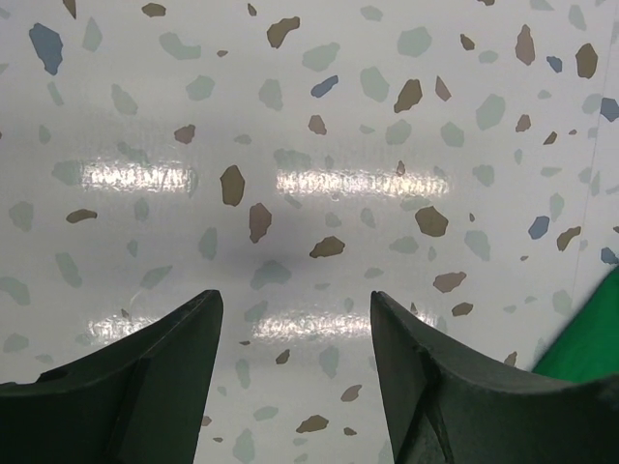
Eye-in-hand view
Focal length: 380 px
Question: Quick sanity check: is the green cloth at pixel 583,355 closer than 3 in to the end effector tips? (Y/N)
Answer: N

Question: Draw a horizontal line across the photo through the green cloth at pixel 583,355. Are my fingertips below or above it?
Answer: above

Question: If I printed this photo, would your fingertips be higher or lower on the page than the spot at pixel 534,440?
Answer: higher

